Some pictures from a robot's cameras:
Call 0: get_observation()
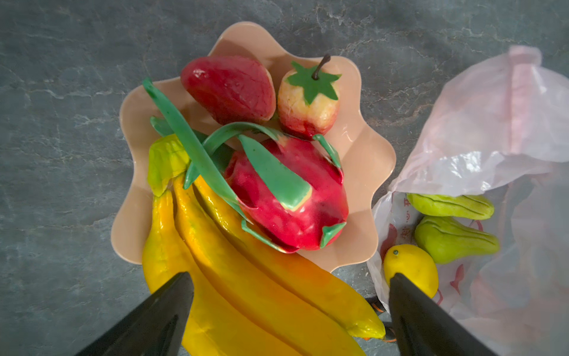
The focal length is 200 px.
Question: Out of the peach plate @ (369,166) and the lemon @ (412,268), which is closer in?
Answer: the peach plate

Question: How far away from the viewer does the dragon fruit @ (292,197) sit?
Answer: around 13.8 cm

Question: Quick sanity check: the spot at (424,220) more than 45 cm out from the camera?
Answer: no

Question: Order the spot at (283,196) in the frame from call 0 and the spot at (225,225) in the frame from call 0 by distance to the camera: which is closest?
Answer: the spot at (283,196) in the frame from call 0

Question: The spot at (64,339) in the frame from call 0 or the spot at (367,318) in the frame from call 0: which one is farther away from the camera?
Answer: the spot at (64,339) in the frame from call 0

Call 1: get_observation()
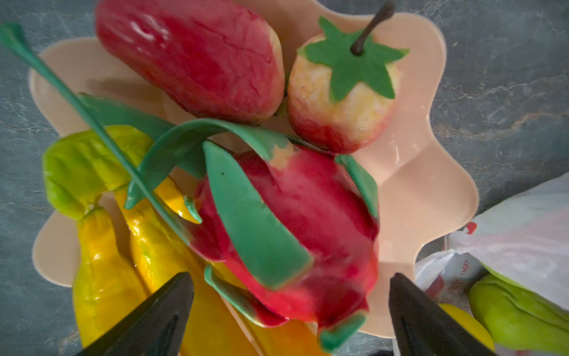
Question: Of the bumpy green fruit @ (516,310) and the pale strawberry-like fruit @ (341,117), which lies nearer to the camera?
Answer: the pale strawberry-like fruit

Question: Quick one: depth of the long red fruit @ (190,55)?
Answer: around 7.2 cm

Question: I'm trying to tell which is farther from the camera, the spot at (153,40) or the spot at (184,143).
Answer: the spot at (184,143)

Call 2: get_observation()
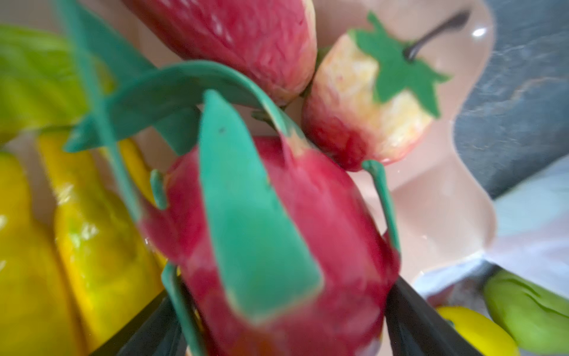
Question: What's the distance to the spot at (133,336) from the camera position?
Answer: around 6.0 cm

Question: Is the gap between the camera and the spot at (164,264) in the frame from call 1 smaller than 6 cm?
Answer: no

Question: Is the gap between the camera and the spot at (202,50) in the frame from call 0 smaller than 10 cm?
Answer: no

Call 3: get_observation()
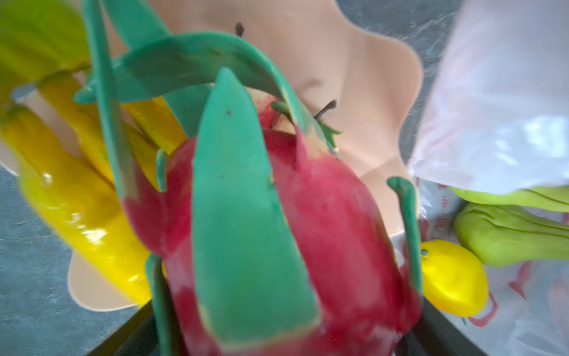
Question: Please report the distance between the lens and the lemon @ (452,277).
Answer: around 19.4 cm

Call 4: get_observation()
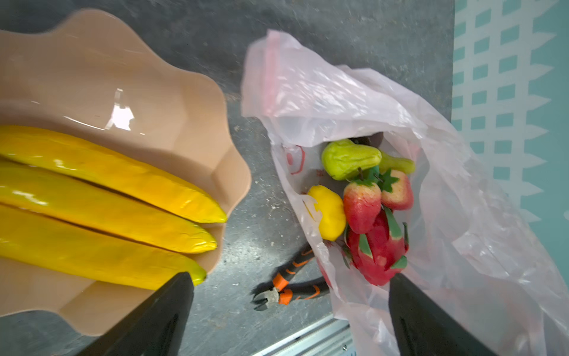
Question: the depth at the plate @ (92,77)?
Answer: around 19.1 cm

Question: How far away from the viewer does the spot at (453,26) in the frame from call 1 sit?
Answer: around 16.0 cm

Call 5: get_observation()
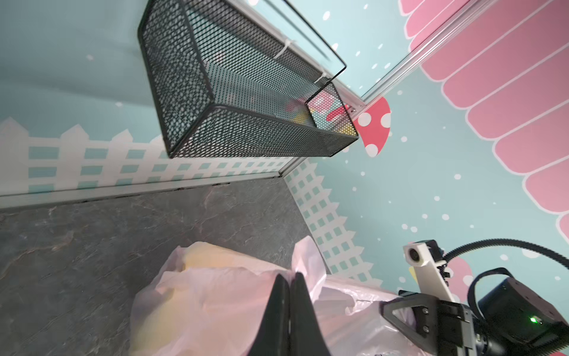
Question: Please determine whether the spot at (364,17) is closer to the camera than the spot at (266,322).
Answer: no

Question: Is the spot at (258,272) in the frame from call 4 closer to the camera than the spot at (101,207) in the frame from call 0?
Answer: no

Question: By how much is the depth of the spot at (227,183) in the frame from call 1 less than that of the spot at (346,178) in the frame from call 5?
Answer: 70.6 cm

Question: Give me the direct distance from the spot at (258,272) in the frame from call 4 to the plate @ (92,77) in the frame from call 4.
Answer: around 29.7 cm

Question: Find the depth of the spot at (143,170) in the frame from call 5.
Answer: around 45.8 cm

